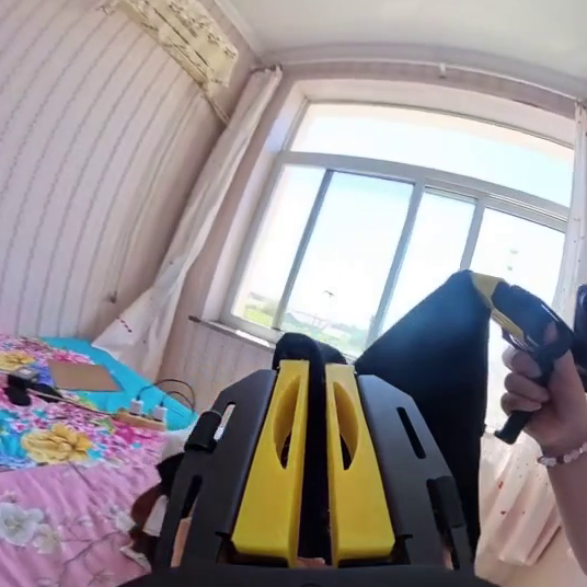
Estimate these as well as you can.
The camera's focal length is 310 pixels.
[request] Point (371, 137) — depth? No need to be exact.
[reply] 201 cm
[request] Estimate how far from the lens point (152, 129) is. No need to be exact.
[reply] 173 cm
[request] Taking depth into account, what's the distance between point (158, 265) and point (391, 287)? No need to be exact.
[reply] 154 cm
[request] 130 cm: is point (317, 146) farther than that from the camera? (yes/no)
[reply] Yes
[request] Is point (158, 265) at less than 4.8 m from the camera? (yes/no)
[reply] Yes
